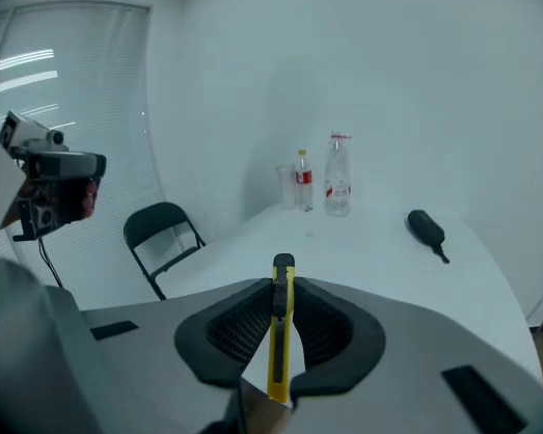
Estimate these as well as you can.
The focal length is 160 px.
Between the spot at pixel <227, 136> and the spot at pixel <378, 158>, what's the distance (cm)? No need to be exact. Leave out the unit. -> 79
What's the range from the camera to the spot at pixel <418, 137> (cm)? No need to be exact. Leave out the unit. -> 36
Which is further into the scene, the spot at pixel <227, 136> or the spot at pixel <368, 71>? -> spot at pixel <227, 136>
Work out how far the spot at pixel <350, 275> is from the camera's viewpoint. In cm, please. No need to be exact. Leave out the unit. -> 33
